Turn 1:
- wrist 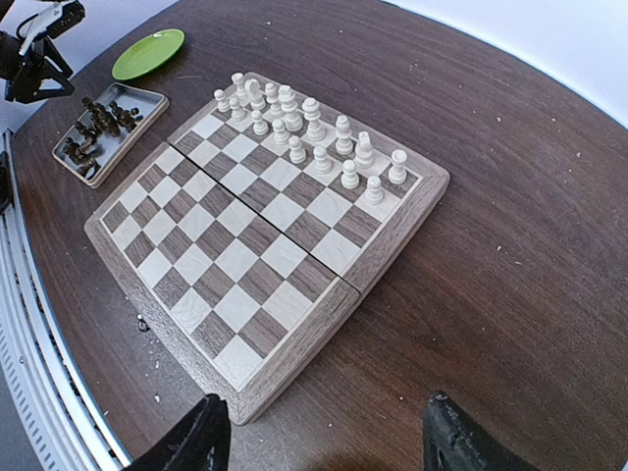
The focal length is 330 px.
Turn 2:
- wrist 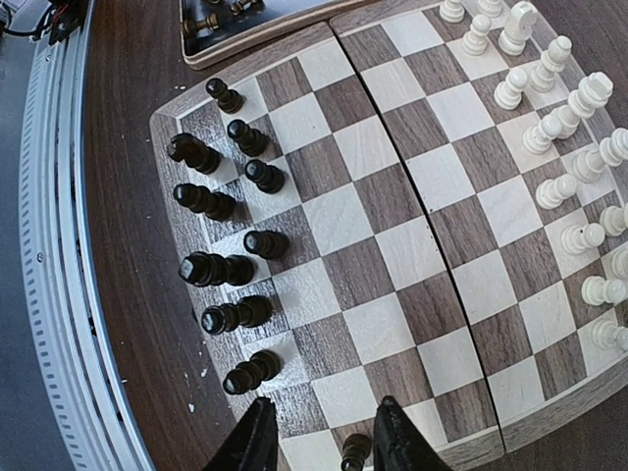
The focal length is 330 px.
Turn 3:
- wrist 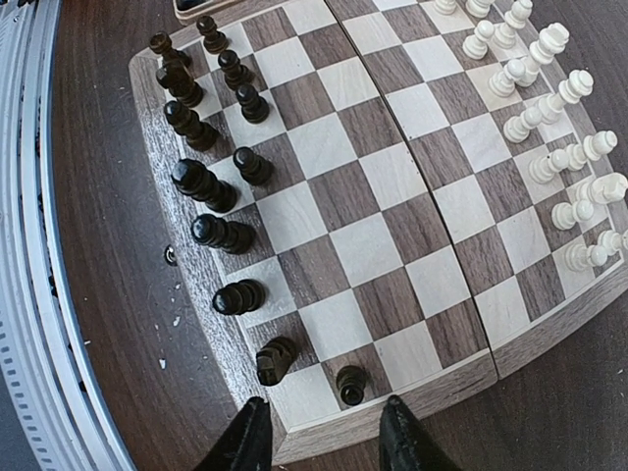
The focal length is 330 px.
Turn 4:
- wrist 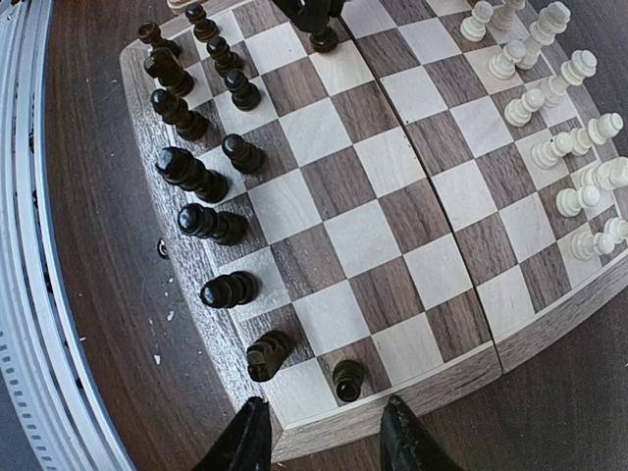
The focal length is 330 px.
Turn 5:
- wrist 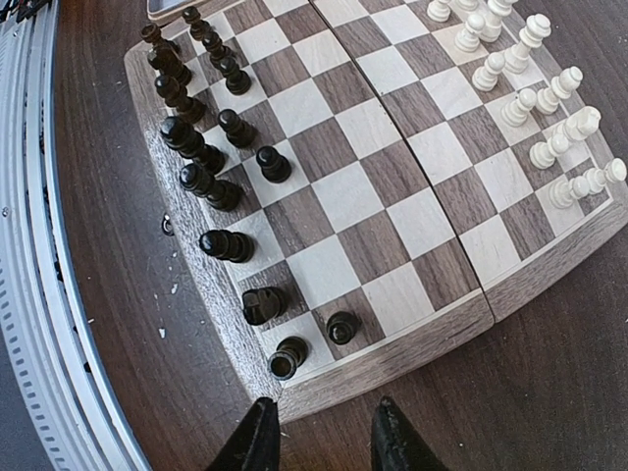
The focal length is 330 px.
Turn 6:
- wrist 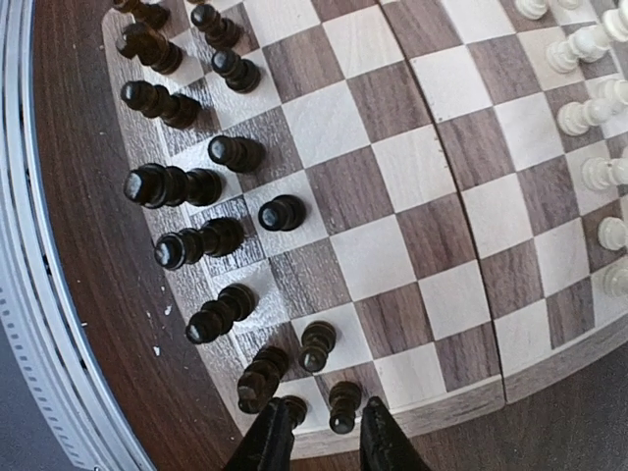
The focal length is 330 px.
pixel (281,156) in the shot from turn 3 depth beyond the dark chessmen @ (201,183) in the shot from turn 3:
0.045 m
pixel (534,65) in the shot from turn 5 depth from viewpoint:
0.178 m
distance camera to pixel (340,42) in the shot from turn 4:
0.172 m
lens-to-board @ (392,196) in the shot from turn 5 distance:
0.175 m
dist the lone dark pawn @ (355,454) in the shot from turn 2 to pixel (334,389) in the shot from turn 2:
0.038 m
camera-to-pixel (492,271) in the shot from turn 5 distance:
0.165 m
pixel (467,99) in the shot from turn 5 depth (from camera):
0.178 m
